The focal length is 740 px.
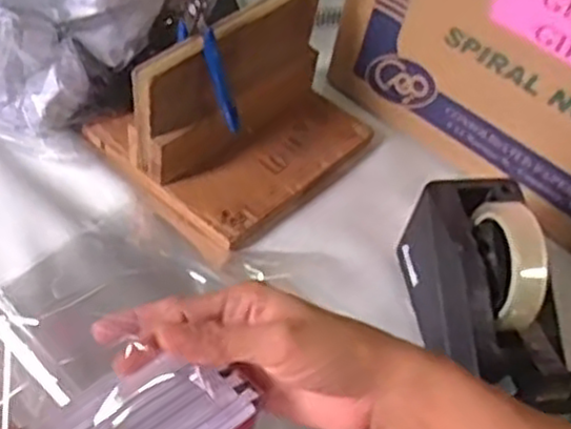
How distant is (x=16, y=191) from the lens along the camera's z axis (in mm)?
659

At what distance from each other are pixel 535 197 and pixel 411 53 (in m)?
0.172

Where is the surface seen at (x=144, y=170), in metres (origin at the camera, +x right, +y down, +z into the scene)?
(-0.130, -0.040, 0.681)

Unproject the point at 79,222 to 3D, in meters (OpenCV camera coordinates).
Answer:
(-0.184, 0.006, 0.649)

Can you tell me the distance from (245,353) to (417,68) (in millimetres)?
475

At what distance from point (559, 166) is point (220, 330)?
45.1 centimetres

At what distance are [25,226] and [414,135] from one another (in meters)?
0.387

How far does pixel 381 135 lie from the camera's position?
0.797 metres

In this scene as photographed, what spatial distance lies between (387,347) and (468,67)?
41.8cm

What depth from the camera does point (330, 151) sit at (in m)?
0.733

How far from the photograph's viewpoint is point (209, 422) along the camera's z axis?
0.347 meters

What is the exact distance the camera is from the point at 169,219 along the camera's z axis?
0.674 metres

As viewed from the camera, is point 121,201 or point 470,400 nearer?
point 470,400

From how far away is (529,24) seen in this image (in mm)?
659

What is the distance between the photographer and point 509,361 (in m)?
0.542

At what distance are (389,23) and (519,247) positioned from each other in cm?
28.2

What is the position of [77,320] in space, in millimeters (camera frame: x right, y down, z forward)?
(-173, 87, 596)

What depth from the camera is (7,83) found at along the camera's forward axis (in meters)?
0.675

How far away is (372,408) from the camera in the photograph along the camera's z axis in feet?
1.170
